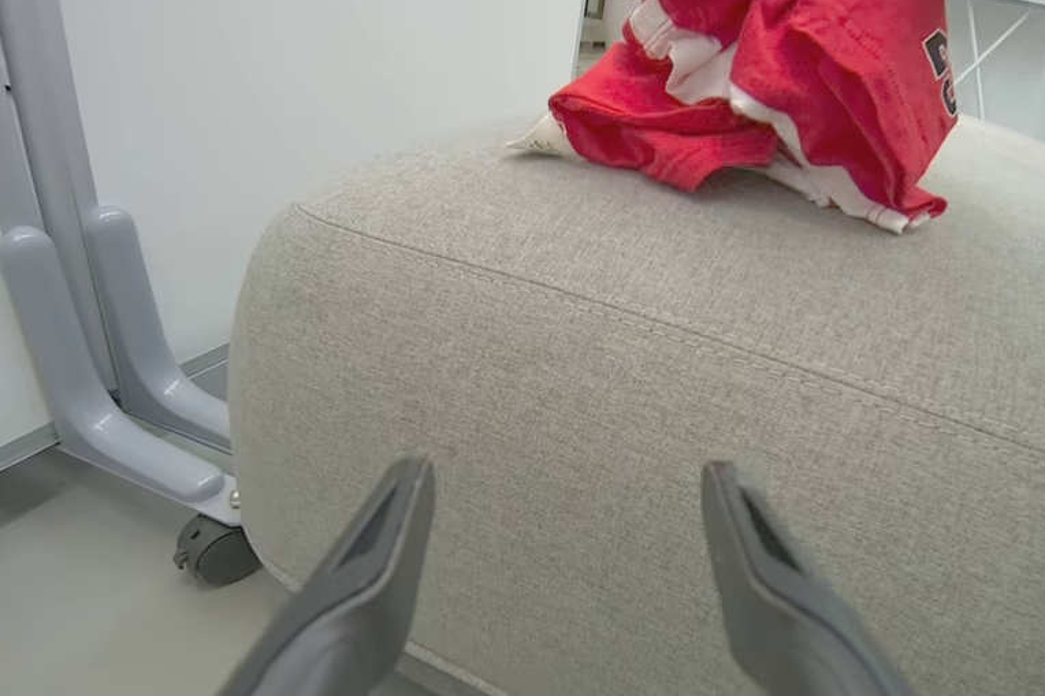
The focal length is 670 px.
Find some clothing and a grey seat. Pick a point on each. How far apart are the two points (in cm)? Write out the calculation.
Clothing: pixel (766, 84), depth ≈ 26.2 cm
Grey seat: pixel (766, 425), depth ≈ 23.9 cm
Gap across the image ≈ 13.6 cm
Depth gap = 26.2 - 23.9 = 2.3 cm
Total distance = sqrt(gap across the image^2 + depth gap^2) = sqrt(13.6^2 + 2.3^2) = 13.8 cm
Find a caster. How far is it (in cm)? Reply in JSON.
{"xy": [216, 549], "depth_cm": 51.0}
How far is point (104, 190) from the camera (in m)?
0.518
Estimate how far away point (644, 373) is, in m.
0.254
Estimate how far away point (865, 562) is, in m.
0.231
